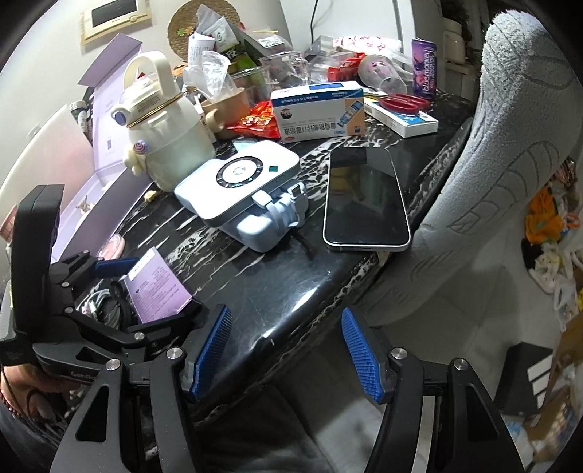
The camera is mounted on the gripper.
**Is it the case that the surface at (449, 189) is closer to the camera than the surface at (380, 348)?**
No

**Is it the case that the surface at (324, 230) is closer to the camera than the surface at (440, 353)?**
Yes

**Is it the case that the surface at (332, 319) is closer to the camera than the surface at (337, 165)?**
Yes

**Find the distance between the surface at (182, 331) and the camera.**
~14.9 centimeters

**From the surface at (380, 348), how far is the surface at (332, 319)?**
~8.0 centimeters

